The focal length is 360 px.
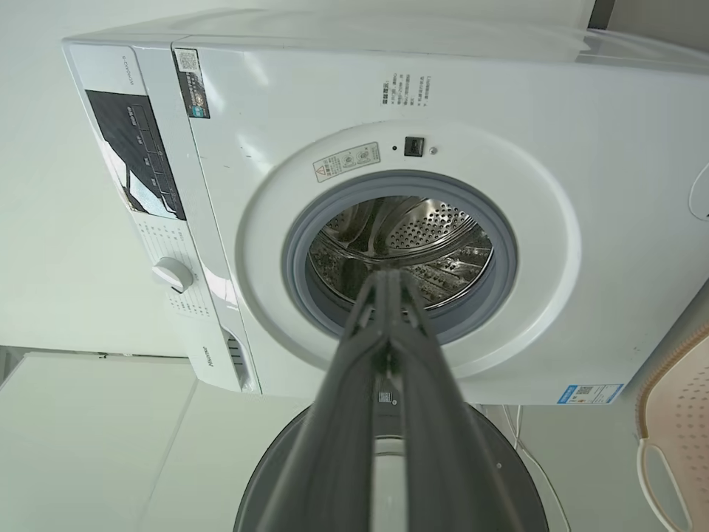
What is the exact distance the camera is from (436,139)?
0.415m

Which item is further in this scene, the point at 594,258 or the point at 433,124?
the point at 594,258

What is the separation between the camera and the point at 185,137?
1.388 feet

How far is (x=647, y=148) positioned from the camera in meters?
0.384

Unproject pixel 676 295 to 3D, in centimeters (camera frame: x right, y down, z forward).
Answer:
(50.0, 4.6, 51.8)

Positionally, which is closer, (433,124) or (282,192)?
(433,124)

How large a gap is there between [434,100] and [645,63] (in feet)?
0.729

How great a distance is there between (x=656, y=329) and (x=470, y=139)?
482 mm

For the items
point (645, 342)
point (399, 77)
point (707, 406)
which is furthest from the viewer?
point (645, 342)

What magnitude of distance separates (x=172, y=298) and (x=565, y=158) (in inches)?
23.46

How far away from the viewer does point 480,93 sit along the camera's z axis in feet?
1.193

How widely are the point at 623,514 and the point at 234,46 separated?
1.058 meters

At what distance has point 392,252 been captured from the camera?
97.3 cm

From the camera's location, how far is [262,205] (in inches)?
19.02

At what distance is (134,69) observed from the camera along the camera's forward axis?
1.267 ft

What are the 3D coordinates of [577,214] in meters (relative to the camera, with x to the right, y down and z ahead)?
(0.284, -0.066, 0.442)

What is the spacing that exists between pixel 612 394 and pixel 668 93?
59.1 centimetres

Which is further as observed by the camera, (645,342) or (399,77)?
(645,342)

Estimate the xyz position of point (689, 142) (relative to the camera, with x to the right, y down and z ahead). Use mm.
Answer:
(384, -142, 377)

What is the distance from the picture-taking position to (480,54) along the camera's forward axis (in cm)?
35.2

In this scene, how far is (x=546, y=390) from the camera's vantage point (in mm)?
686

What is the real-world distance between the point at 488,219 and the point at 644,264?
0.243 metres

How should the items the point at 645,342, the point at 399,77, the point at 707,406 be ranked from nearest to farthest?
the point at 399,77 < the point at 707,406 < the point at 645,342
